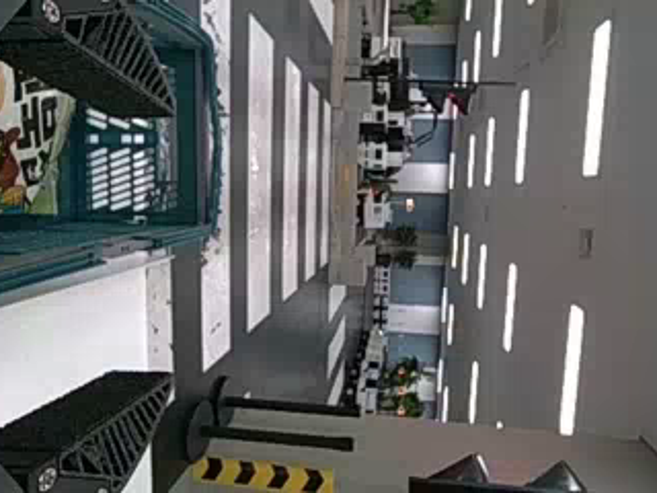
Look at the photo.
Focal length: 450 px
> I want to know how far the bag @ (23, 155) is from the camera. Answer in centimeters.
37.0 cm
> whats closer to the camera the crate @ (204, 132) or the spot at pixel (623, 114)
The crate @ (204, 132)
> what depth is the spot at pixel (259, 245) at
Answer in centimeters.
347.4 cm
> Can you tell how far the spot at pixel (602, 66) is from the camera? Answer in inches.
140.2 in
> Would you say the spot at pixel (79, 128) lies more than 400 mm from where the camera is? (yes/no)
Yes
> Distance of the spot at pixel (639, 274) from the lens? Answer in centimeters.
291.2 cm
